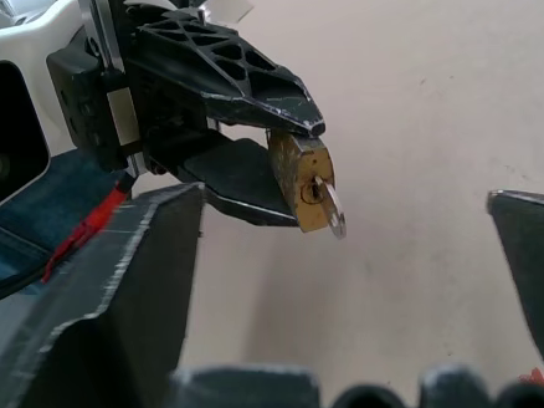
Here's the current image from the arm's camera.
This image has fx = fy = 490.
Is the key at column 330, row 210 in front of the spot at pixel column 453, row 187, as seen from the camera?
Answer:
yep
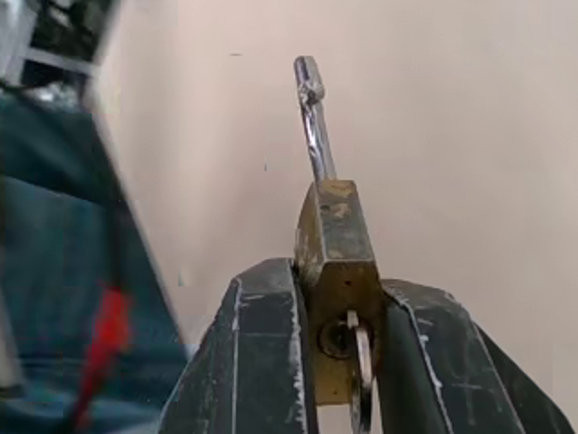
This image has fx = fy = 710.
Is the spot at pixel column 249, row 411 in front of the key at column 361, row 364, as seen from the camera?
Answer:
yep
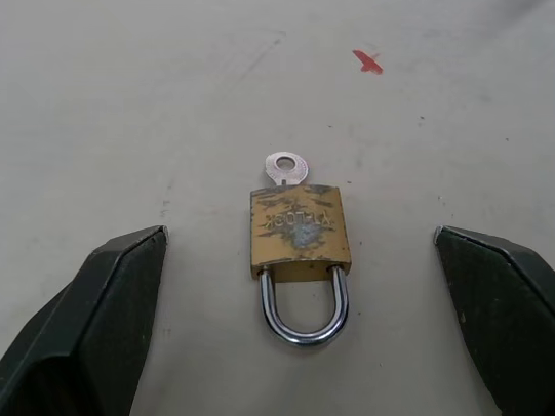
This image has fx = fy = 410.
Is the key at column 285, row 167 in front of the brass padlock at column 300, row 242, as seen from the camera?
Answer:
nope
